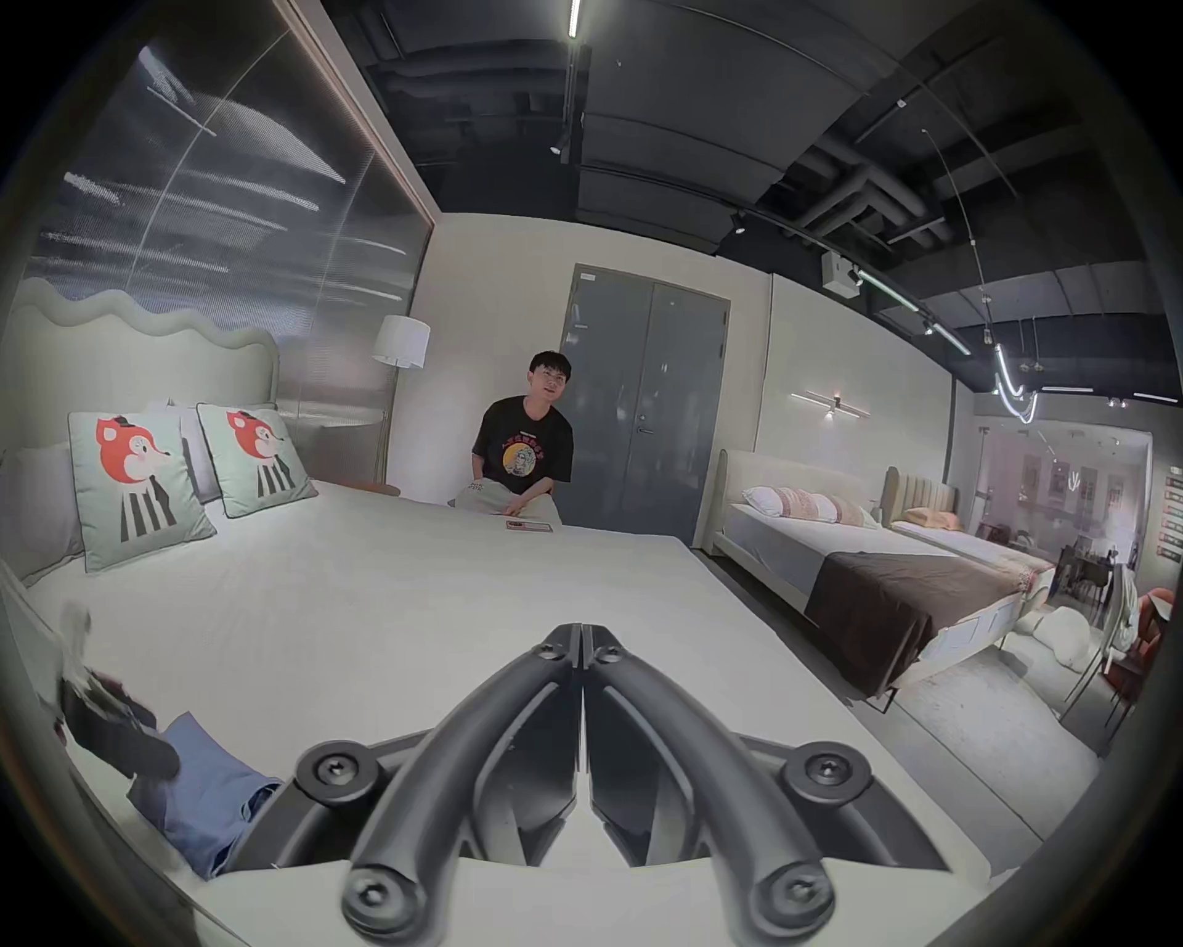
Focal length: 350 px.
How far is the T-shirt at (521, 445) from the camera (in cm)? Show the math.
Actual span ≈ 48.6 cm
Edge pixels: (479, 431), (571, 462)
Apparent span = √((571 - 479)² + (462 - 431)²) = 97 px
Depth = focal length × actual span / apparent span = 350 × 48.6 / 97 = 175.4 cm
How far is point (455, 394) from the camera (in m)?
2.689
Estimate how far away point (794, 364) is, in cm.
294.5
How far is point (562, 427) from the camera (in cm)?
173.4
